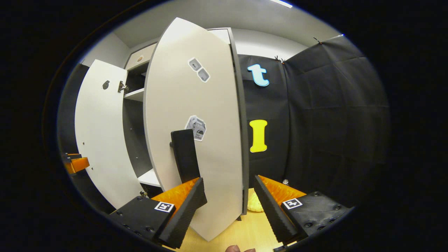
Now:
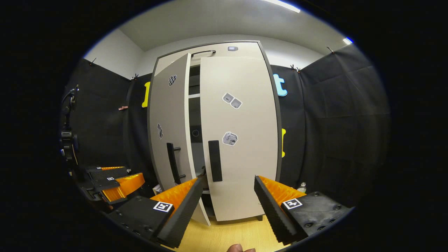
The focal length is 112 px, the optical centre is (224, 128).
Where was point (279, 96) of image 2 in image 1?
[259, 85]
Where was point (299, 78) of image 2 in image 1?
[283, 69]
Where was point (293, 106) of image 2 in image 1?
[276, 97]
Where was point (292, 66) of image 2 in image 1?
[276, 57]
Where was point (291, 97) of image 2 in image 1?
[273, 87]
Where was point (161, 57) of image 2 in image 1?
[133, 52]
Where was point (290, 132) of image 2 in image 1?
[272, 124]
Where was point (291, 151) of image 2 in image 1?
[274, 144]
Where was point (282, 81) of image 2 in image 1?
[263, 71]
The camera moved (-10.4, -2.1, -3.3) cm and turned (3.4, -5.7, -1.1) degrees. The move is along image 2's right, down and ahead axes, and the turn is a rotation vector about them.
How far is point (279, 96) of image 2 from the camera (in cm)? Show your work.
In image 1: (259, 85)
Lens distortion: too large to triangulate
Depth by eye ≈ 100.9 cm
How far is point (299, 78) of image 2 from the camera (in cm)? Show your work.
In image 1: (283, 69)
Lens distortion: too large to triangulate
Depth by eye ≈ 102.9 cm
